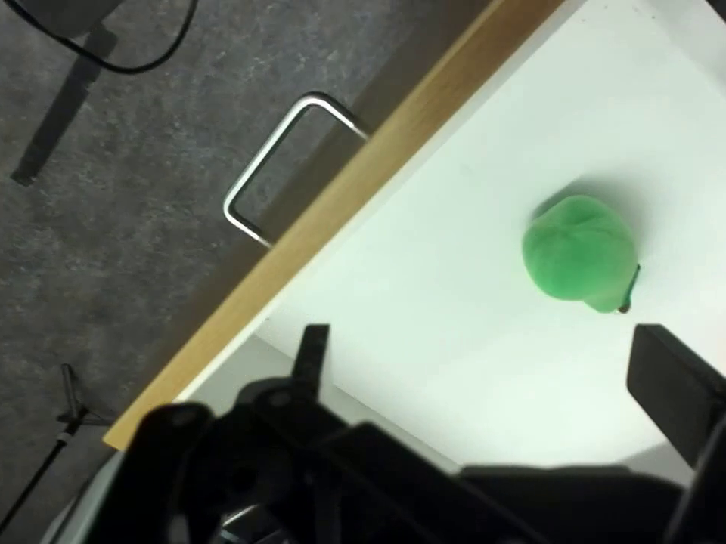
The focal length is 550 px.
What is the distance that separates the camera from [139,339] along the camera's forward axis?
1.61m

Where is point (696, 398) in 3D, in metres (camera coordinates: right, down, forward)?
(0.076, 0.029, 0.126)

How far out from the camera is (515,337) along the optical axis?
451mm

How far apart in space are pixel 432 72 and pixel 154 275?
1.36 meters

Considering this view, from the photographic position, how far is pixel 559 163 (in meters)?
0.36

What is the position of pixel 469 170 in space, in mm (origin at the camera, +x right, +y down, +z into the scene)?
(71, -68, 368)

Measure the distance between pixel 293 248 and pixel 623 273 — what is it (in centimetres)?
19.8

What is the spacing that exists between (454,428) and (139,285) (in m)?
1.17

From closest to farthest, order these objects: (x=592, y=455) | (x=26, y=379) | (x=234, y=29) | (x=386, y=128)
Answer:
(x=386, y=128), (x=592, y=455), (x=234, y=29), (x=26, y=379)

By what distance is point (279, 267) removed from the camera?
27.9 cm

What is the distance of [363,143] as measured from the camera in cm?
24.1

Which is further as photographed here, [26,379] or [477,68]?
[26,379]

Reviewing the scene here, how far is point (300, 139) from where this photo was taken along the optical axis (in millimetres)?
1155

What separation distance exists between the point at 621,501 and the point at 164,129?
1.24 metres

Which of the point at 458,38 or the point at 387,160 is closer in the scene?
the point at 458,38

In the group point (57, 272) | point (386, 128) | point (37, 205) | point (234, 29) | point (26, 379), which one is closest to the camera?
point (386, 128)

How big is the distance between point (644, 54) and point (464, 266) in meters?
0.18

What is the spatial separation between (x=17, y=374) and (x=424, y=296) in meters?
1.81

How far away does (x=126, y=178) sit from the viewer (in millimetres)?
1277

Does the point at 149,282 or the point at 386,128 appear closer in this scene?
the point at 386,128

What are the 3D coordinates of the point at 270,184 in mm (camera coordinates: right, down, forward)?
(-205, -194, 1231)

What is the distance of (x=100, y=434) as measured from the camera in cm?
186.1

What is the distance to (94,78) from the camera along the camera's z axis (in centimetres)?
114.0
